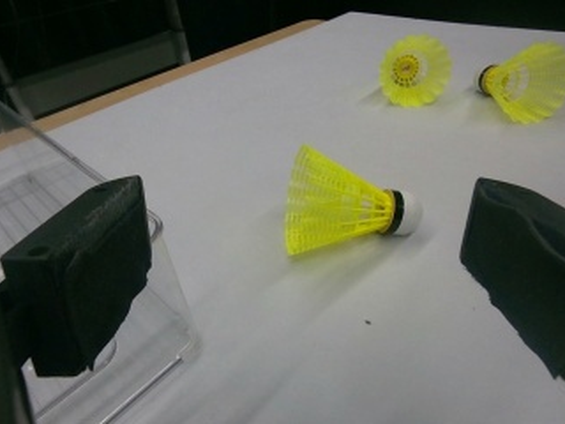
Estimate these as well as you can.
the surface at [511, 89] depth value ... 14 in
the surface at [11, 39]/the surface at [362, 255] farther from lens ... the surface at [11, 39]
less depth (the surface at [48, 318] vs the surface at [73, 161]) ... the surface at [48, 318]
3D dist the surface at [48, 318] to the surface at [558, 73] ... 16 in
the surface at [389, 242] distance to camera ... 9 in
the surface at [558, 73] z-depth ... 13 in
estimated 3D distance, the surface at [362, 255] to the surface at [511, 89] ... 10 in
